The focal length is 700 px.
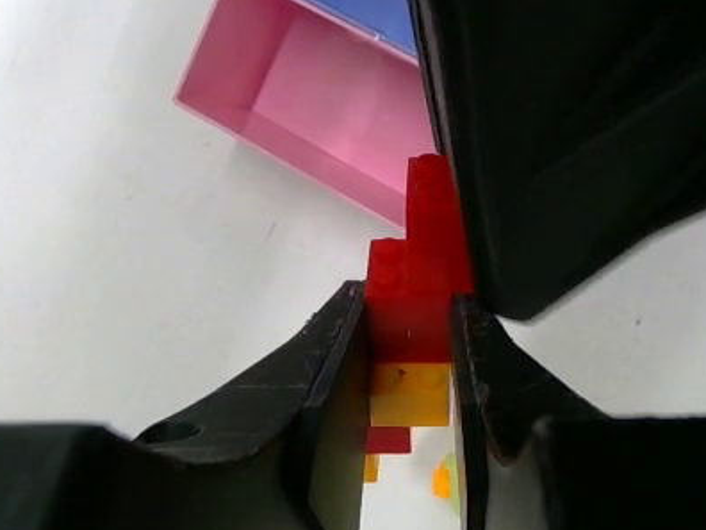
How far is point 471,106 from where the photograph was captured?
8.5 centimetres

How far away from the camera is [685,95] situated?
83 mm

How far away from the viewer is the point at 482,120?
0.086m

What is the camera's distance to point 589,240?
10.3 centimetres

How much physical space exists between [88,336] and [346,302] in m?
0.395

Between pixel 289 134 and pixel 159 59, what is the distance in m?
0.102

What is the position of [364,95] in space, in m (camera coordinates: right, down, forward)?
(0.007, -0.096, 0.391)

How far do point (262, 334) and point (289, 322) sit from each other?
0.79 inches

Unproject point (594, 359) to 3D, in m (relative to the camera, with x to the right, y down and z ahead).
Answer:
(0.132, 0.052, 0.372)

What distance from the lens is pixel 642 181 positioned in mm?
95

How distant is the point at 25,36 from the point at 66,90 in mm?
45

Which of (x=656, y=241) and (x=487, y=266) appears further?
(x=656, y=241)

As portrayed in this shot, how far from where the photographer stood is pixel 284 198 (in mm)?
421

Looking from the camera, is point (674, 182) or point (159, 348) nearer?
point (674, 182)

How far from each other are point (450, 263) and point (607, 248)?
0.031 metres

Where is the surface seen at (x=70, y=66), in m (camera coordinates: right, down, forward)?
(-0.178, -0.126, 0.457)

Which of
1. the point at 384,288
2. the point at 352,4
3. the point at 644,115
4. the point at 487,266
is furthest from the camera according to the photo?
the point at 352,4

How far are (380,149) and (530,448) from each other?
36.7 cm

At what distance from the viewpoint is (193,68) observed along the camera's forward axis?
1.150ft

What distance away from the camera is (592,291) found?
366 mm

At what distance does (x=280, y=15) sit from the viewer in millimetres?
386

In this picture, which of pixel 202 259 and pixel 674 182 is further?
pixel 202 259

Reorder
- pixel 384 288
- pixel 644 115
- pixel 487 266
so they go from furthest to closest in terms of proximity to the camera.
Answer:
pixel 384 288 > pixel 487 266 > pixel 644 115
